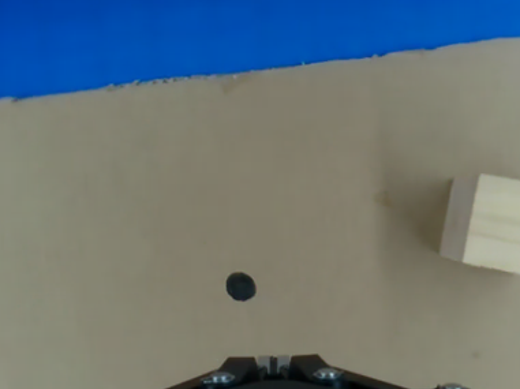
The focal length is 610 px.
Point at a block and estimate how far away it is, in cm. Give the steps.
Position in the image: (508, 214)
Endpoints: (498, 267), (514, 180)
Apparent span = sqrt((514 - 498)^2 + (267 - 180)^2) = 88 px
Actual span ≈ 5.6 cm
Distance from the camera = focal length * actual span / apparent span = 610 * 5.6 / 88 = 38.8 cm
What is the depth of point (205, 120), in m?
0.46
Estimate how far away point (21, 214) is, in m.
0.46
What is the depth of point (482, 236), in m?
0.39
